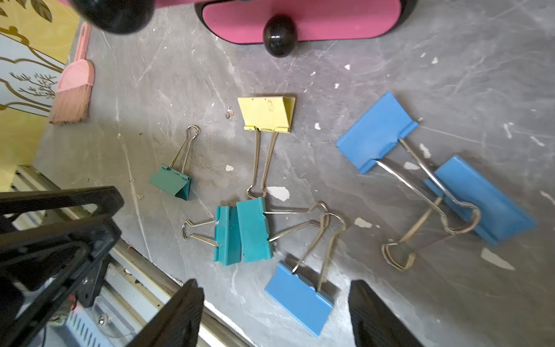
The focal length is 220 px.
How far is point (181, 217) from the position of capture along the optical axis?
25.5 cm

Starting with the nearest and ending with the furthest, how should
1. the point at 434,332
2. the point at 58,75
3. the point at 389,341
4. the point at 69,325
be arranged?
the point at 389,341
the point at 434,332
the point at 69,325
the point at 58,75

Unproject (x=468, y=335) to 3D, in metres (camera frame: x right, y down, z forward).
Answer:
(0.121, 0.096, 0.144)

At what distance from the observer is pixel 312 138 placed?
0.202 metres

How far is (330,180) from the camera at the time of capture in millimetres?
190

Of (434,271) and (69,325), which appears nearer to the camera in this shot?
(434,271)

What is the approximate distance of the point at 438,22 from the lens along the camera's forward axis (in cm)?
17.3

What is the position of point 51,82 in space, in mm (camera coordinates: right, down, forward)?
(-516, -194, 475)

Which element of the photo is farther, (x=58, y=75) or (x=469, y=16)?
(x=58, y=75)

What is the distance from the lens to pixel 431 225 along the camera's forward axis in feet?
0.519

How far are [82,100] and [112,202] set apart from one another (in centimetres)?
34.9

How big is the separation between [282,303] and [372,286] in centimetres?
6.9

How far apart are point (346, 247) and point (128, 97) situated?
368 millimetres

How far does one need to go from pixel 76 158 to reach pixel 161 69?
229 mm

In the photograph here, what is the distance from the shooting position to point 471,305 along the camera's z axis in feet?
0.475

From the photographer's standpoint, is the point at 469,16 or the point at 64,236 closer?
the point at 64,236

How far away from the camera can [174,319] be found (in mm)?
73

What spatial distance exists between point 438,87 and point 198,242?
10.18 inches

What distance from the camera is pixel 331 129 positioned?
19.6 centimetres

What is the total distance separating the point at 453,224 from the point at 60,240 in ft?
0.771

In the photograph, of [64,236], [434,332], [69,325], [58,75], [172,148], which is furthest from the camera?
[58,75]

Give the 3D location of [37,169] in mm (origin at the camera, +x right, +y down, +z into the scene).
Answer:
(-530, -9, 463)

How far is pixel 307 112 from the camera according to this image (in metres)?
0.207
